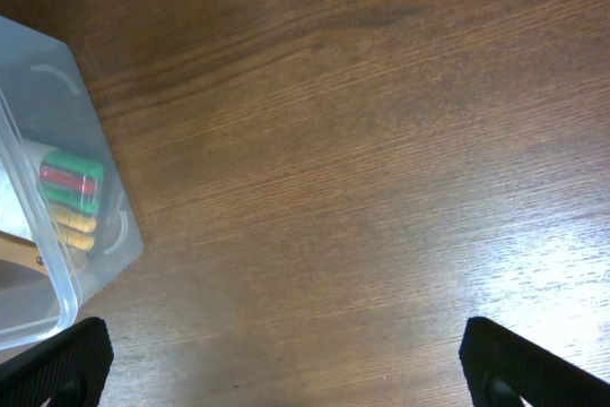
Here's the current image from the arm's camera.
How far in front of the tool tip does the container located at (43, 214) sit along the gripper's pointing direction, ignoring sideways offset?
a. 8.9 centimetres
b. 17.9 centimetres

a

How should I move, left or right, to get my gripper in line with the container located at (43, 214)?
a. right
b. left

b

